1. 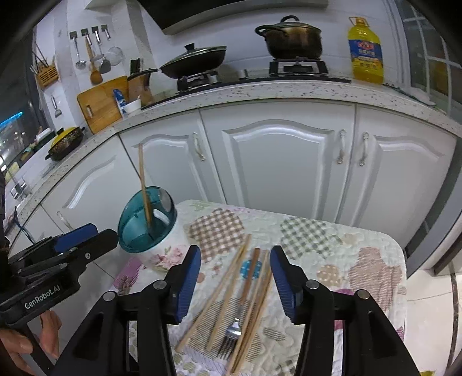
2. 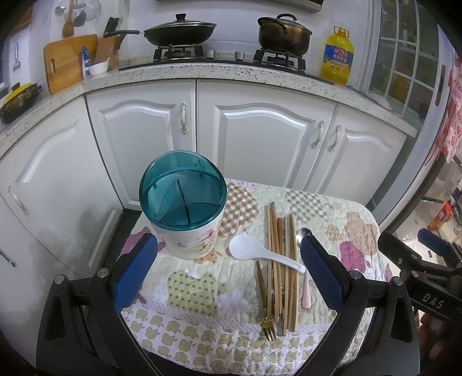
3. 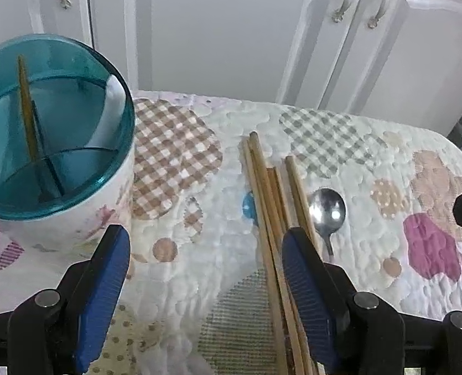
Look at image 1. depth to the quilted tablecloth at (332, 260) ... 0.276 m
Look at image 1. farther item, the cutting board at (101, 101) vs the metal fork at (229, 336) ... the cutting board
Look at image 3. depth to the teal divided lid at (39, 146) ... 0.210 m
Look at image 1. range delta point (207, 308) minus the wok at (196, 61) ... -0.278 m
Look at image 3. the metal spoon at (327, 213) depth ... 0.296 m
